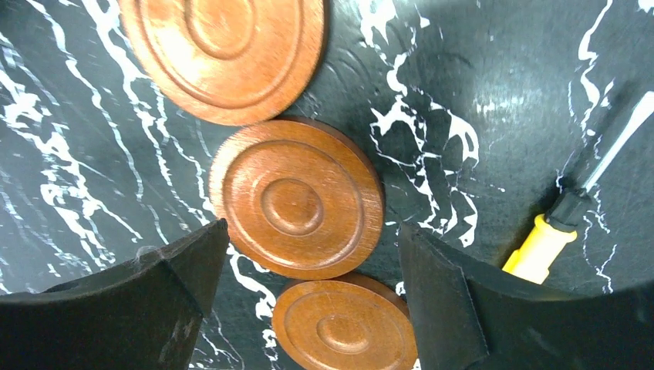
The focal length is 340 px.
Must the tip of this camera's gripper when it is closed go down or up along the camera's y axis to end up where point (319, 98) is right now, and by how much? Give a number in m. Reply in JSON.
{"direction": "up", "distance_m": 0.065}

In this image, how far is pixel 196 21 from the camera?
0.554 ft

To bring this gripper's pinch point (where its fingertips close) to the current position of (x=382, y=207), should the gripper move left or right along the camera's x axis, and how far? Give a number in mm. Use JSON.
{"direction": "right", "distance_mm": 39}

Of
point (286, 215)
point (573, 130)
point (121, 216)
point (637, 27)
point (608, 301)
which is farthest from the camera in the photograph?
point (121, 216)

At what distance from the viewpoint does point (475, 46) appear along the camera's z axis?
0.149 m

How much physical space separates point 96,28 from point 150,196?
11.1cm

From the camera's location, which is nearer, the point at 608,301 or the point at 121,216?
the point at 608,301

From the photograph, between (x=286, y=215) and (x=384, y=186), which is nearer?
(x=384, y=186)

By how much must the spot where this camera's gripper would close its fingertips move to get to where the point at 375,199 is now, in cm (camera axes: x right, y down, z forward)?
(3.4, -1.2, 3.6)

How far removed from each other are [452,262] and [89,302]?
0.086m

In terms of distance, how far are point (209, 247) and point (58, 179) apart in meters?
0.216

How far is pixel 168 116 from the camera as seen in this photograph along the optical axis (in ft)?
0.680

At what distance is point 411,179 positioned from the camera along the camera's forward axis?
186 millimetres

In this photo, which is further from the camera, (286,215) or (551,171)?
(286,215)

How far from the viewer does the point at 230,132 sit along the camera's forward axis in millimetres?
201

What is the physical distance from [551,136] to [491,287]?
0.119 m

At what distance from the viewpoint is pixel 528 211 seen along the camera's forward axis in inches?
6.97

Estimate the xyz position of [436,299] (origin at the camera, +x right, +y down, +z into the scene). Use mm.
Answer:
(32, 33, 98)

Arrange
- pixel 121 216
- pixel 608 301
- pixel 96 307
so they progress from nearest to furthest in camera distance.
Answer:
pixel 608 301 → pixel 96 307 → pixel 121 216

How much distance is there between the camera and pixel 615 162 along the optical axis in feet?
0.511

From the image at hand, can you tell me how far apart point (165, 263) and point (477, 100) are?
0.148 m

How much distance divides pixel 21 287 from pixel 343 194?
1.266 ft

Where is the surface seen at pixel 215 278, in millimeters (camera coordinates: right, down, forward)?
(-45, 36, 134)

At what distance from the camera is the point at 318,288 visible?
0.743ft

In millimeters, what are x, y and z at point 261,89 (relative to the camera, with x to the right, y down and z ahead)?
(-34, -52, 173)

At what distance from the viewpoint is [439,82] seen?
0.523 ft

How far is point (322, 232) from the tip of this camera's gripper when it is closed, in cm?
5.9
